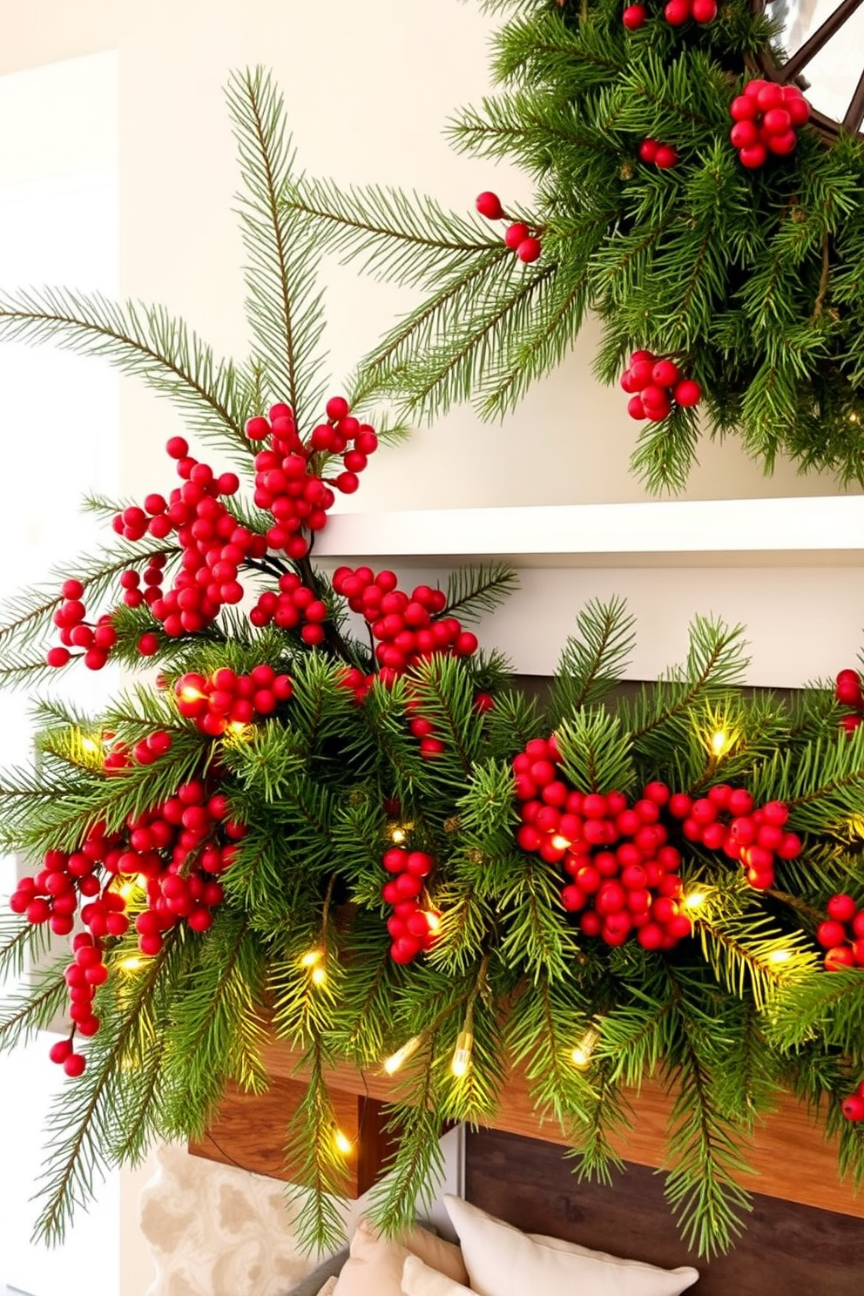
The depth of the red berry cluster @ <604, 852> is 33 in.
By my estimate, the pine branch @ <276, 252> is 41 in from the camera.
Between the holly-like berry sprig @ <228, 536> and point <145, 98>, the more distant from the lens is point <145, 98>.
Point <422, 533> has a depth from the camera of 38 in.
Checking point <217, 301> against point <415, 1015>, the farther from the camera turns out to be point <217, 301>.
